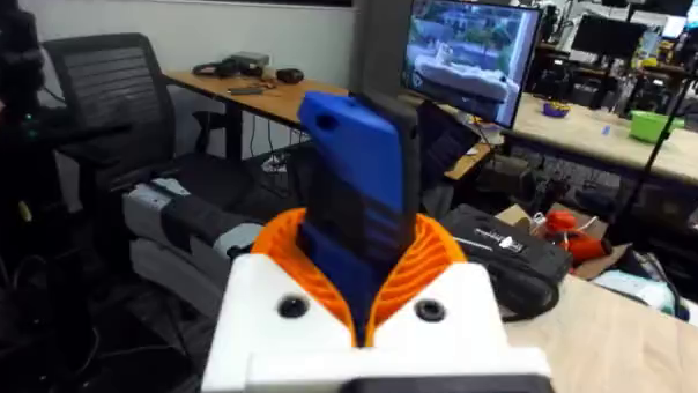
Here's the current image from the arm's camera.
- The spot at pixel x=595, y=237 or the spot at pixel x=533, y=91: which one is farther away from the camera? Format: JSON
- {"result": "spot at pixel x=533, y=91"}
- Find the depth of the spot at pixel x=539, y=267. Give it in meters. Format: JSON
- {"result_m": 0.69}
- Please report the distance between the lens and the spot at pixel x=599, y=71. Give it in meters. Format: JSON
- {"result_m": 4.18}
- Any idea how far the spot at pixel x=227, y=21 is from the spot at pixel x=599, y=71, in meters? Format: JSON
- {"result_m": 3.70}
- From where the camera is, is the spot at pixel x=201, y=38 the more distant one compared to the spot at pixel x=687, y=319? Format: JSON
- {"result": true}
